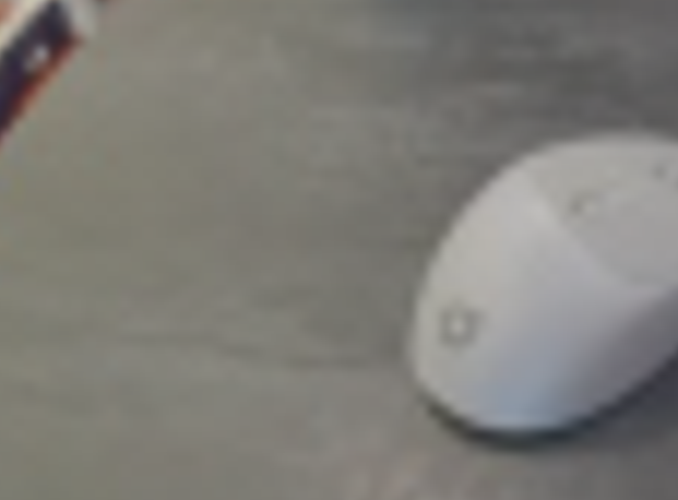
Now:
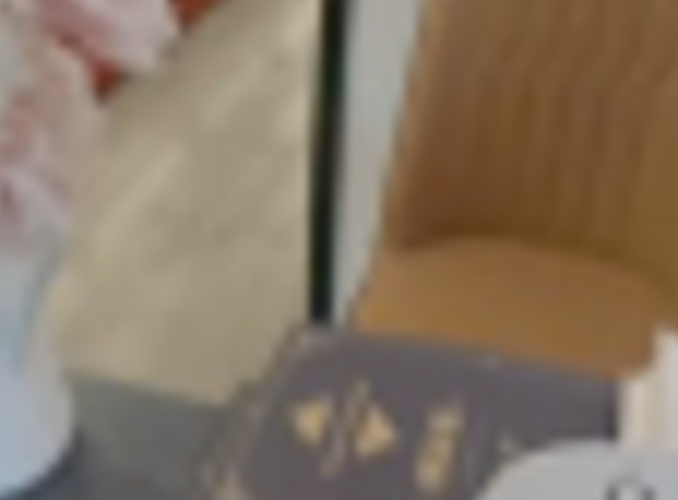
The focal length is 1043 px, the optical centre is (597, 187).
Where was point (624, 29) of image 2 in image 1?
out of view
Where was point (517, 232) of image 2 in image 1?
out of view
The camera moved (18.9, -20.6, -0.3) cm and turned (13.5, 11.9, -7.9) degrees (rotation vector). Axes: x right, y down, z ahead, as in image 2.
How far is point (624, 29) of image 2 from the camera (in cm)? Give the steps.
Same point in image 1: out of view, so can't triangulate
Estimated depth ≈ 128.3 cm
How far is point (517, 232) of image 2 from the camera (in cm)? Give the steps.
Same point in image 1: out of view, so can't triangulate
Estimated depth ≈ 133.6 cm
